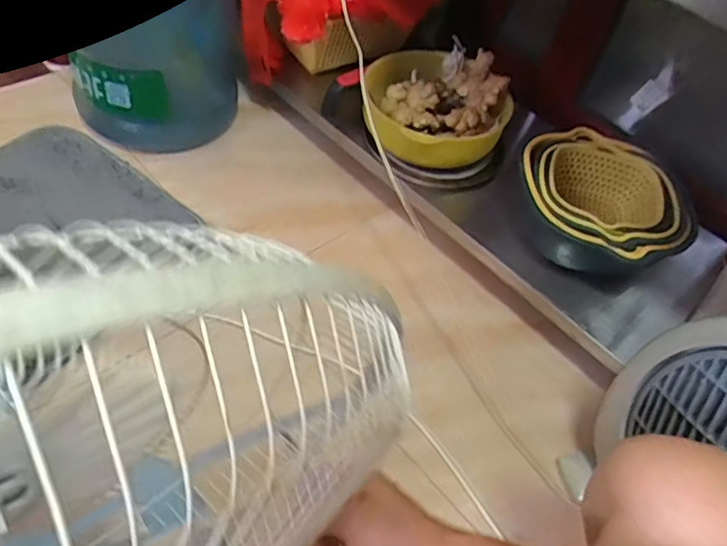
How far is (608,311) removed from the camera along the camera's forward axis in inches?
30.45

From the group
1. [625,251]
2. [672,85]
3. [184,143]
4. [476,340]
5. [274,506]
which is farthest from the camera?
[672,85]

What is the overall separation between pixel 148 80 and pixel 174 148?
0.138m

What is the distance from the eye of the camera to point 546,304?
771mm

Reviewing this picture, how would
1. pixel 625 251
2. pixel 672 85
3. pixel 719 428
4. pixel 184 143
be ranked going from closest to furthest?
pixel 719 428, pixel 625 251, pixel 184 143, pixel 672 85

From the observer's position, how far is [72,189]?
2.813 ft

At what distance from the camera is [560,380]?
0.794 meters

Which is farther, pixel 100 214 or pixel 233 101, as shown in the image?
pixel 233 101

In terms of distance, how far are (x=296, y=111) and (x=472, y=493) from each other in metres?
0.684

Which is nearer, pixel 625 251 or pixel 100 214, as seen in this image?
pixel 625 251

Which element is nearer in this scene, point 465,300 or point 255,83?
point 465,300

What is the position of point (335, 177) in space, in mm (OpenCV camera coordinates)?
(-47, -164, 986)

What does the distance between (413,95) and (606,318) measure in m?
0.443

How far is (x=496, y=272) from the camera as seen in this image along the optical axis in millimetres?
811

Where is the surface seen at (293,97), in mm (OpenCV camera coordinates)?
(-123, -305, 1000)

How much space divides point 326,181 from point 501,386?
449mm

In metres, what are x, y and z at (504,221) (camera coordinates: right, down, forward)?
(0.223, -0.081, 0.905)

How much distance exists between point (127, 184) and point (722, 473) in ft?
2.724

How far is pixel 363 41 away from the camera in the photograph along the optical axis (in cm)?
91.2

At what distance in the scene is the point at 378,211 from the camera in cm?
93.6

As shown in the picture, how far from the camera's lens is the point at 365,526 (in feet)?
1.271

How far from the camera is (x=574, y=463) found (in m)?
0.692

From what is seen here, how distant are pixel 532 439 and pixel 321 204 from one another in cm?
48.5
